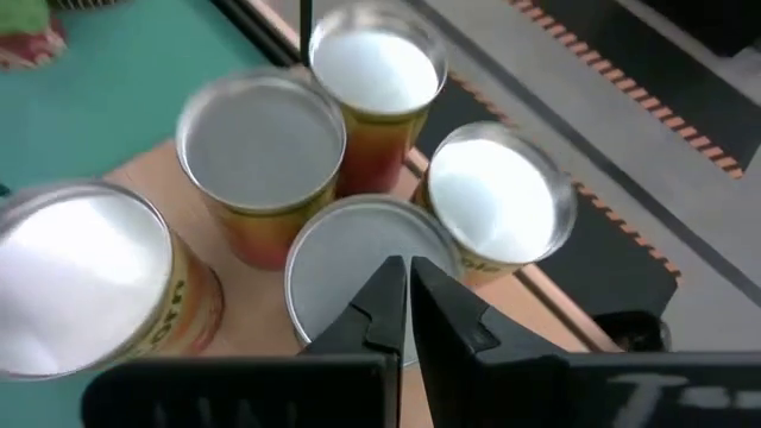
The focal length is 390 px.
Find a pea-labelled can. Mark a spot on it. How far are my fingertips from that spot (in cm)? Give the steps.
Where the fingertips would meet: at (417, 280), depth ≈ 10.9 cm
Pea-labelled can: at (495, 189), depth ≈ 18.6 cm
Forward = object depth - fingertip depth = 18.6 - 10.9 = 7.7 cm
Right of the fingertips ≈ 4.4 cm
Down from the fingertips ≈ -3.0 cm
Straight-line distance = √(forward² + right² + down²) = √(7.7² + 4.4² + (-3.0)²) = 9.4 cm
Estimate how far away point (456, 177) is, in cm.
18.3
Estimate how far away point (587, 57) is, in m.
1.848
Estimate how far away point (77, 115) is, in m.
0.304
